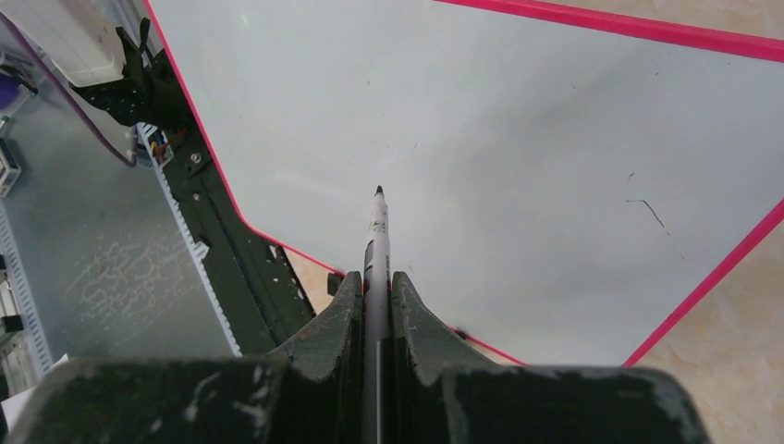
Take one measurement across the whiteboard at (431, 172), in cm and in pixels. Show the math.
Actual size ~ 41.4 cm
Edge pixels: (205, 132), (749, 230)
Size in pixels = sqrt((749 - 205)**2 + (230 - 132)**2) = 553 px
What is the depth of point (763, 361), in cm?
32.6
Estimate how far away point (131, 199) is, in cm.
60.1
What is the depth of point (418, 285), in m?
0.374
